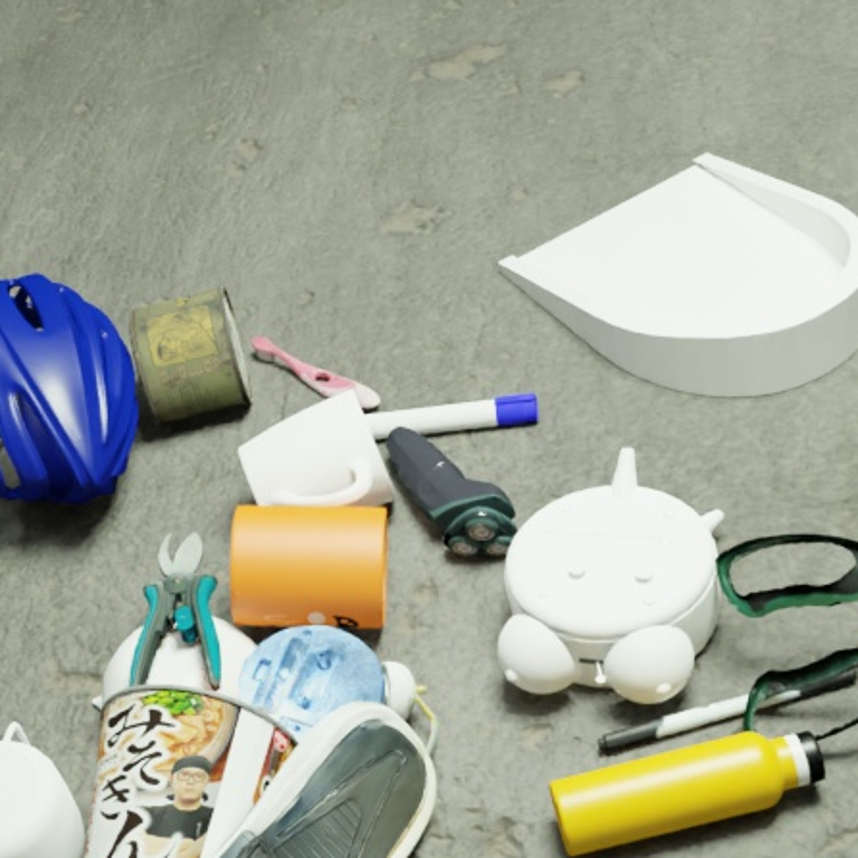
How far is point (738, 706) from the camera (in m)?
1.018
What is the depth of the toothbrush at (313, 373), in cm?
133.4
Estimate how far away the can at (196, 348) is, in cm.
132.7
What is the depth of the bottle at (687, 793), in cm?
97.6
